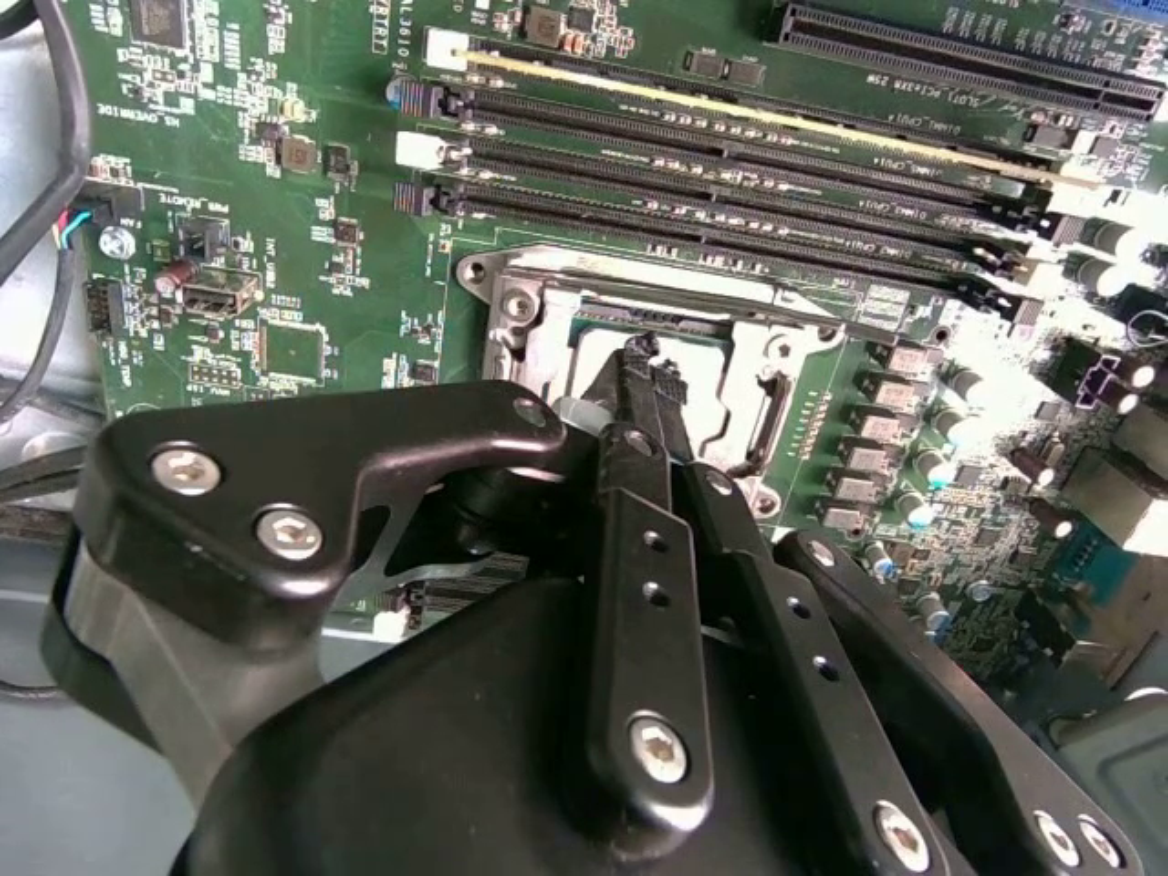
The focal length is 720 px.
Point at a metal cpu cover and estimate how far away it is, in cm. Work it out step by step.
Position in the image: (740, 338)
Endpoints: (459, 263), (791, 396)
Size in the image = √((791 - 459)² + (396 - 263)²) = 358 px
True size ≈ 9.4 cm
Depth = focal length · true size / size in the image = 720 · 9.4 / 358 = 18.9 cm
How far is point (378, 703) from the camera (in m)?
0.064
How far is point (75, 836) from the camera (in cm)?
16.2
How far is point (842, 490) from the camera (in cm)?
20.9
